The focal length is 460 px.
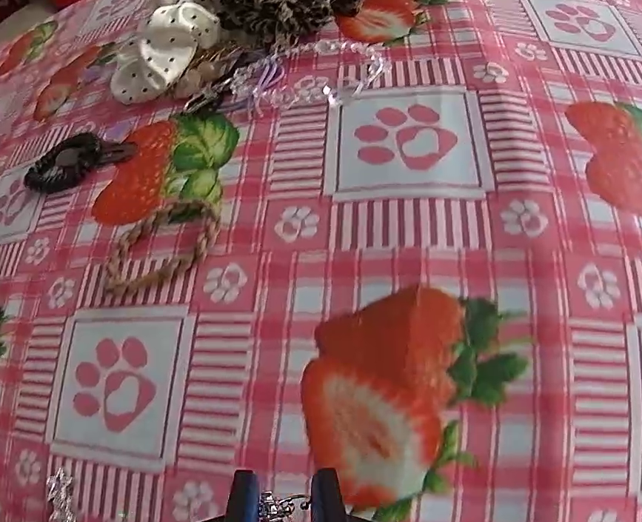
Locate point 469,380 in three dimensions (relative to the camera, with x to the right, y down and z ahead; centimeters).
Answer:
(5.4, 4.0, 15.3)

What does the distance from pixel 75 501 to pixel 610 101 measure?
0.334 metres

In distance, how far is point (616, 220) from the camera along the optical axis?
0.171 meters

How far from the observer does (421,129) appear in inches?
8.28

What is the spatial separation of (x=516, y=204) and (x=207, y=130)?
0.162m

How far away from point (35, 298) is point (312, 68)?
201 mm

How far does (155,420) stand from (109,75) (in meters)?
0.264

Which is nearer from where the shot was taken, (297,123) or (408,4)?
(297,123)

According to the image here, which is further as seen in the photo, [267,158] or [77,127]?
[77,127]

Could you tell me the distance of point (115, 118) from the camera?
0.271 metres

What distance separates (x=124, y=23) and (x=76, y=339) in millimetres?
302

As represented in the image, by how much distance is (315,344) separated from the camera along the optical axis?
0.564 ft

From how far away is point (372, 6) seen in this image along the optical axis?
0.271 m

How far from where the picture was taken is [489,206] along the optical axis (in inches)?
7.27

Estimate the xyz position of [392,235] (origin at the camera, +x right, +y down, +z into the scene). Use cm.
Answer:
(2.9, -1.1, 18.6)

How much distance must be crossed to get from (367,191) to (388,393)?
89 millimetres

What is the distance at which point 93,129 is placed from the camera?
0.895ft

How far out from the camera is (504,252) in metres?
0.174

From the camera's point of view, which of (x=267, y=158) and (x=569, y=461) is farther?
(x=267, y=158)

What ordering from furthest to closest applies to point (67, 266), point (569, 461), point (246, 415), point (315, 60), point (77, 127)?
point (77, 127) → point (315, 60) → point (67, 266) → point (246, 415) → point (569, 461)

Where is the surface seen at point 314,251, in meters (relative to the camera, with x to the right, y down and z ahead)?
(-0.003, -0.004, 0.191)

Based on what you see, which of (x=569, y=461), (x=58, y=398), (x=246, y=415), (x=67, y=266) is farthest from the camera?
(x=67, y=266)

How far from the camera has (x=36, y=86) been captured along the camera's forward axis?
34.2 cm
